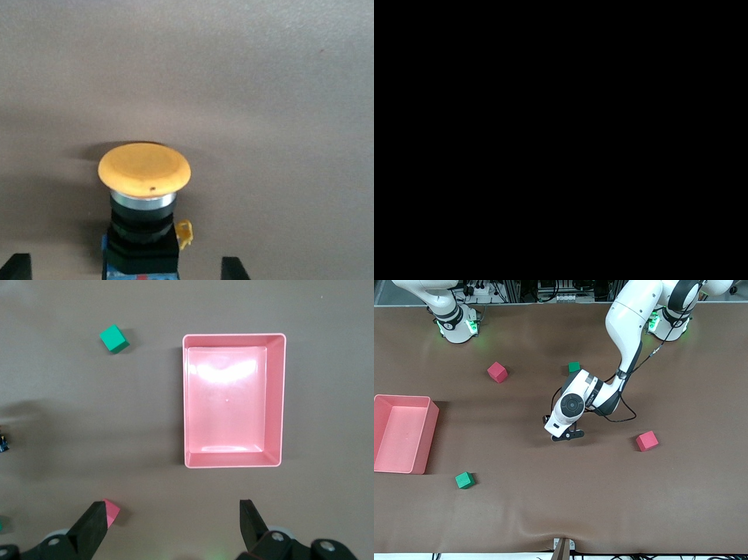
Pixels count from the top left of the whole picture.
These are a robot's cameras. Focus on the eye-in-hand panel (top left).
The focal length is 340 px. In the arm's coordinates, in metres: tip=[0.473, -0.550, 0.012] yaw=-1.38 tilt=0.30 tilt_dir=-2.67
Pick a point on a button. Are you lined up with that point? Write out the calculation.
Button: pixel (143, 194)
Spot straight below the gripper: (126, 277)
Gap right in the image ≈ 0.008 m
Gap up in the image ≈ 0.057 m
Image right, in the arm's axes = (cos(yaw), sin(yaw)) = (cos(-1.38), sin(-1.38)) = (0.190, -0.982)
Image up, in the arm's axes = (-sin(yaw), cos(yaw)) = (0.982, 0.190)
Move = gap right * image right + gap up * image up = 0.008 * (0.190, -0.982) + 0.057 * (0.982, 0.190) = (0.057, 0.003) m
New position = tip + move = (0.473, -0.550) + (0.057, 0.003) = (0.530, -0.547) m
Distance to move = sqrt(0.057^2 + 0.003^2) = 0.057 m
Lined up (within 0.02 m)? 0.057 >= 0.02, so no
